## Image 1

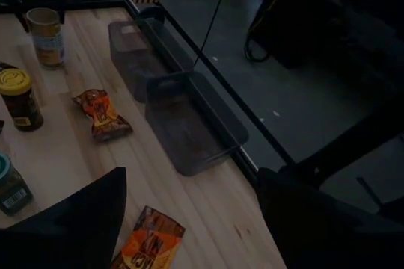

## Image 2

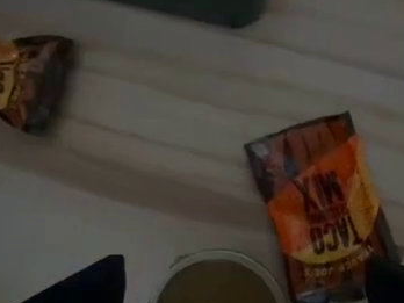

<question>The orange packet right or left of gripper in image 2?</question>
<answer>right</answer>
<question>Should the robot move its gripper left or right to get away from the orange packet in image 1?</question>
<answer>right</answer>
